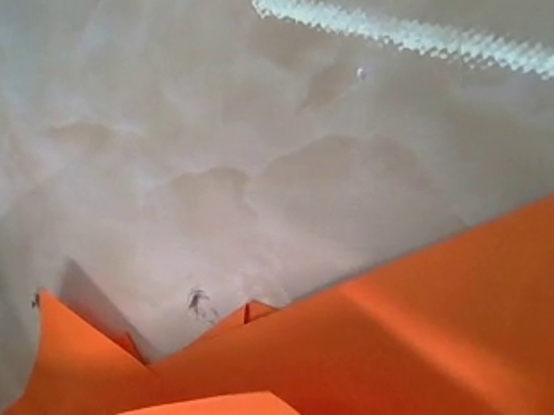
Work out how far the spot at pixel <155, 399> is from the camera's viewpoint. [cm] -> 15.6
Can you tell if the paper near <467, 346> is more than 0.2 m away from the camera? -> nope
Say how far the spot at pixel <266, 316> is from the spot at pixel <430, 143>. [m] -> 0.047
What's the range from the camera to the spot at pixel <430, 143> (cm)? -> 11.1
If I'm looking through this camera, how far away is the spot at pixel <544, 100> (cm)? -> 10.0
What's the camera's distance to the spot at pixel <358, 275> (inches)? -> 4.8
